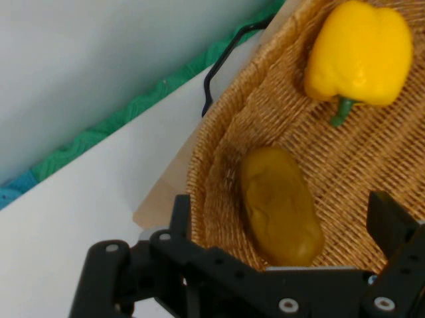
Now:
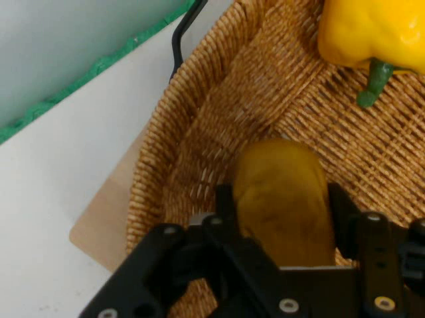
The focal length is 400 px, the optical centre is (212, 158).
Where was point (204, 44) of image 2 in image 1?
[232, 87]
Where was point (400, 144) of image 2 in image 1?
[364, 152]
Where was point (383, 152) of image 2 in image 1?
[352, 158]
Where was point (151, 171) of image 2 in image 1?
[200, 163]
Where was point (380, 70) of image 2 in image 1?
[344, 103]
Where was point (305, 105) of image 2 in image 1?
[298, 126]
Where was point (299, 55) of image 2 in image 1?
[292, 93]
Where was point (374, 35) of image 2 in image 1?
[337, 81]
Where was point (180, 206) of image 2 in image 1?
[214, 192]
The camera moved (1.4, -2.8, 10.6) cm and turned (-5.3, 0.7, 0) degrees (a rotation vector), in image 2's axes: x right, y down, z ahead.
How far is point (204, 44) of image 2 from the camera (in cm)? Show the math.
Same point in image 1: (232, 87)
Lens distortion: small
With the camera's turn undone = (232, 87) rotated by (5.3, -0.7, 0) degrees = (227, 48)
Disparity in x = 227 - 204 = 23 px
Pixels from centre = 227 - 212 = 15 px
Depth = (focal length * move right - pixels from centre * move ahead) / disparity = (400 * 1.4 - 15 * 10.6) / 23 = (560 - 159) / 23 = 401 / 23 = 17.4 cm
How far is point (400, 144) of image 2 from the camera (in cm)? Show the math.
Same point in image 1: (364, 152)
Lens distortion: small
With the camera's turn undone = (364, 152) rotated by (5.3, -0.7, 0) degrees = (359, 115)
Disparity in x = 359 - 400 = -41 px
Pixels from centre = 359 - 212 = 147 px
Depth = (focal length * move right - pixels from centre * move ahead) / disparity = (400 * 1.4 - 147 * 10.6) / (-41) = (560 - 1558.2) / (-41) = -998.2 / (-41) = 24.3 cm
